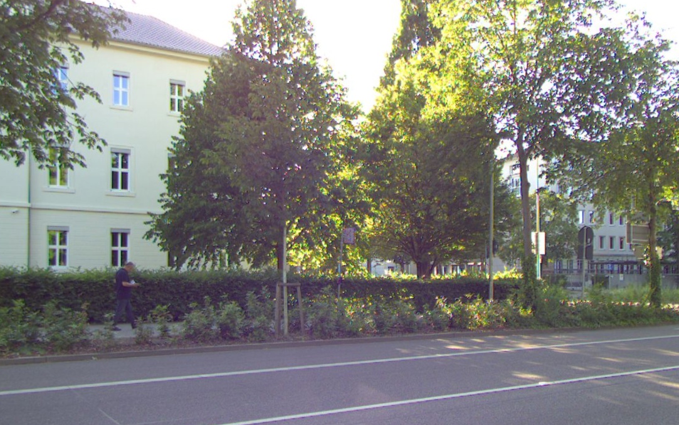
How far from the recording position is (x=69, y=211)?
102ft

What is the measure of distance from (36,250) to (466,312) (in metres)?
22.0

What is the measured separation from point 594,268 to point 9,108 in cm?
6915

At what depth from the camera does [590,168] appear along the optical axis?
22.9 meters

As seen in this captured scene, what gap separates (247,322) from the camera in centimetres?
1430

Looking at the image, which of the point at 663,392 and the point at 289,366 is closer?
the point at 663,392

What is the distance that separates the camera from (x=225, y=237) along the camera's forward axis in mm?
23462

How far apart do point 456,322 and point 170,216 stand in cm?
1174

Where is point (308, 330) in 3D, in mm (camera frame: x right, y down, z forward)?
(-752, 2748, 14753)

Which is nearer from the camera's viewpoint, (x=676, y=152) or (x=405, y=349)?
(x=405, y=349)

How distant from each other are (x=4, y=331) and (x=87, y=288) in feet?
19.3

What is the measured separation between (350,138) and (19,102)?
12.9 metres

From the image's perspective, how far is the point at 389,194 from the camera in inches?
1021

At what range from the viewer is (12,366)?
9.55m

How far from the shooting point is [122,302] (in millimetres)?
15801

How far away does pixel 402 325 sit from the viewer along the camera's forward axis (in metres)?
16.1

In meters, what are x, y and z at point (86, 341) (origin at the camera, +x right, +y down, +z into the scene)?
(-5.06, 2.47, 12.04)

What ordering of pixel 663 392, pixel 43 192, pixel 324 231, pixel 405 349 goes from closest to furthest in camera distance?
pixel 663 392 < pixel 405 349 < pixel 324 231 < pixel 43 192

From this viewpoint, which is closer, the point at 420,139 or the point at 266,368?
the point at 266,368

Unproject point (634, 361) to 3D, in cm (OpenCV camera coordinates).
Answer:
(471, 230, 986)

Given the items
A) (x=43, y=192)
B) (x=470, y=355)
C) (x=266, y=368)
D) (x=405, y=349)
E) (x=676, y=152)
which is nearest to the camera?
(x=266, y=368)

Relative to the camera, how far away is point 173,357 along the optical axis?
1098 cm

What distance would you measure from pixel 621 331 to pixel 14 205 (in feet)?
87.8
